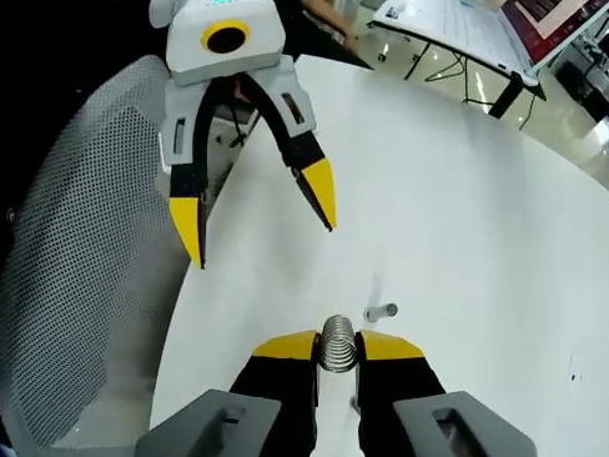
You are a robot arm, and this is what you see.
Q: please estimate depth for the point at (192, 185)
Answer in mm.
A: Estimated at 159 mm.
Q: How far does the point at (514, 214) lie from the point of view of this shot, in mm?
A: 311 mm.
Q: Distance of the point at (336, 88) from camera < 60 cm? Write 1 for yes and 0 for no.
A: 1
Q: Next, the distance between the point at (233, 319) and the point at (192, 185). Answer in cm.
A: 14.4 cm
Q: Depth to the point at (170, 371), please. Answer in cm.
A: 21.7 cm, roughly.
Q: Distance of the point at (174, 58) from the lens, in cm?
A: The camera is 11.8 cm from the point at (174, 58).
